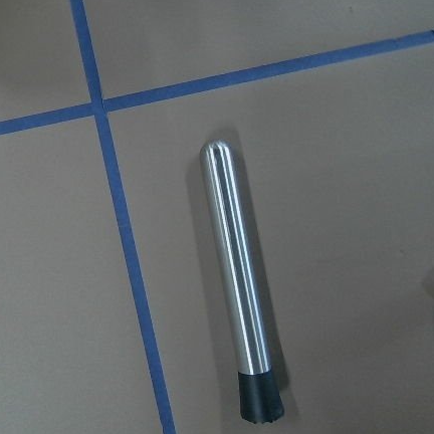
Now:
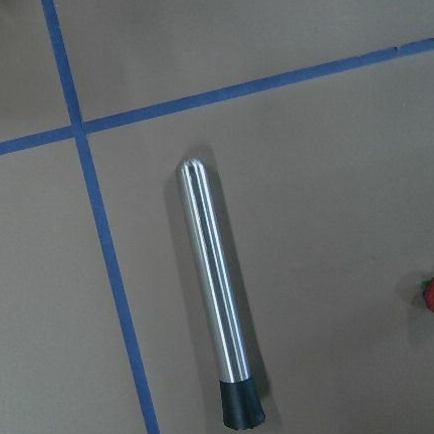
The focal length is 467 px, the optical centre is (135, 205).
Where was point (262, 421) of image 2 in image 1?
[282, 415]
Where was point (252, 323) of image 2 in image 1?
[273, 314]
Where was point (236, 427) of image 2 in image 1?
[255, 420]
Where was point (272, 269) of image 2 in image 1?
[296, 259]
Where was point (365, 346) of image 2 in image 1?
[388, 340]
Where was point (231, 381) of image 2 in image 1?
[251, 373]
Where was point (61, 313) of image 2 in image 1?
[76, 298]
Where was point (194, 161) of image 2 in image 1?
[219, 143]
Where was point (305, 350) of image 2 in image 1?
[327, 343]
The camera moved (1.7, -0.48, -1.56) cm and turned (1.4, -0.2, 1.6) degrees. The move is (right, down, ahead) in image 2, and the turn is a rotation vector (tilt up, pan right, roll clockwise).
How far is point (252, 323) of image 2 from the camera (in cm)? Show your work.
Match in image 1: (273, 314)
Lens distortion: small
With the camera's turn undone = (273, 314) rotated by (-1.4, 0.2, -1.6) degrees = (279, 322)
Parallax in x = 279 - 252 = 27 px
Pixels from centre = 279 - 135 = 144 px
Depth = (focal length × move right - pixels from centre × move ahead) / parallax = (467 × 1.7 - 144 × (-1.56)) / 27 = (793.9 - (-224.64)) / 27 = 1018.54 / 27 = 37.7 cm
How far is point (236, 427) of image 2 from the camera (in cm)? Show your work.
Match in image 1: (255, 420)
Lens distortion: small
With the camera's turn undone = (255, 420) rotated by (-1.4, 0.2, -1.6) degrees = (264, 431)
Parallax in x = 264 - 236 = 28 px
Pixels from centre = 264 - 135 = 129 px
Depth = (focal length × move right - pixels from centre × move ahead) / parallax = (467 × 1.7 - 129 × (-1.56)) / 28 = (793.9 - (-201.24)) / 28 = 995.14 / 28 = 35.5 cm
